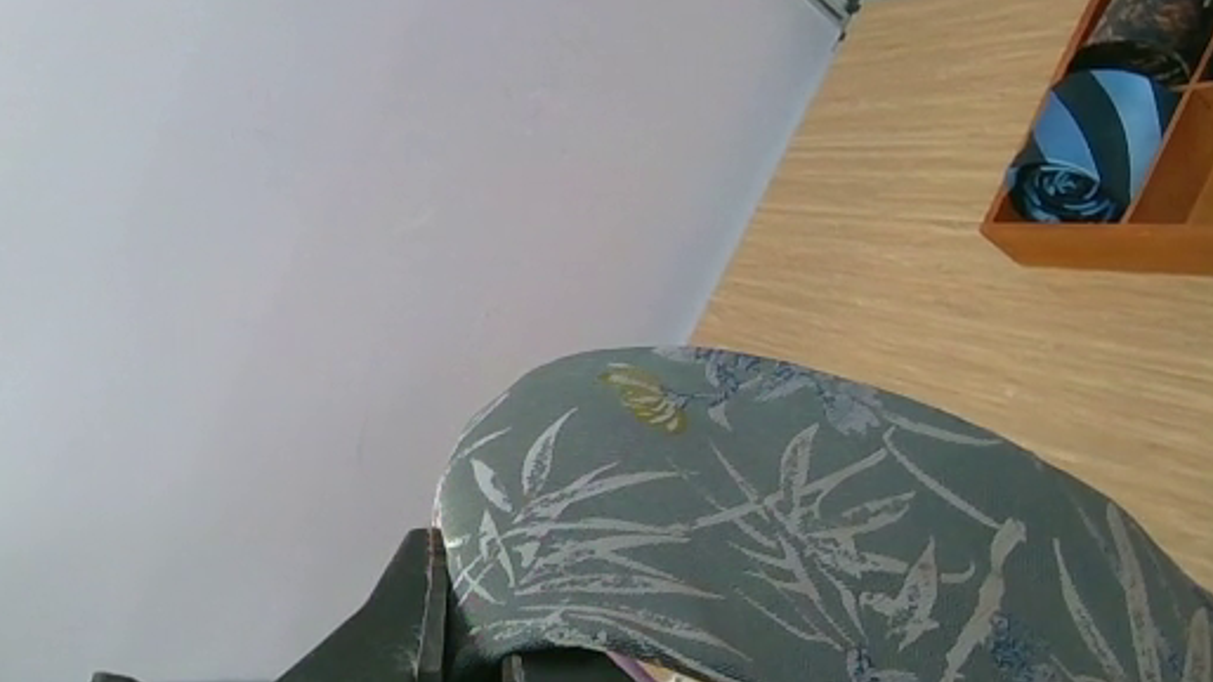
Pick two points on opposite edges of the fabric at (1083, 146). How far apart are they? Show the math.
Real size ~ 6.4 cm
Edge pixels: (1036, 122), (1145, 178)
Size in pixels = sqrt((1145 - 1036)**2 + (178 - 122)**2) = 123 px
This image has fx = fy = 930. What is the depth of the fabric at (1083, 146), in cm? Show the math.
Distance from the camera = focal length * real size / size in pixels = 930 * 6.4 / 123 = 48.4 cm
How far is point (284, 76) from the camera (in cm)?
74.1
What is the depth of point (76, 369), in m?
0.743
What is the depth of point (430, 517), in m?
0.892
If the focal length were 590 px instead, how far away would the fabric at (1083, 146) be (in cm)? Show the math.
Distance from the camera = focal length * real size / size in pixels = 590 * 6.4 / 123 = 30.7 cm
